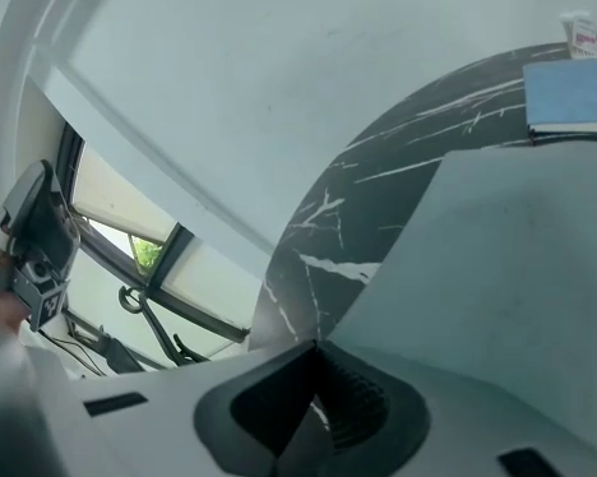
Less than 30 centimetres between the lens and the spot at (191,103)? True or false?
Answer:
false
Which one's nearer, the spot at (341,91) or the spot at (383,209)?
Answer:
the spot at (383,209)
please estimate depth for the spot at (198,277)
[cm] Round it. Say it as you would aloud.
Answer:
one hundred seventeen centimetres
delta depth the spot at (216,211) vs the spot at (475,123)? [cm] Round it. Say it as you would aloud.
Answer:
forty centimetres
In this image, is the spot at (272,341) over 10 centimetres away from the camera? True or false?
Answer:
true
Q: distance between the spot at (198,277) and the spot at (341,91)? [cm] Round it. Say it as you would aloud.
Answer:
one hundred twenty-three centimetres
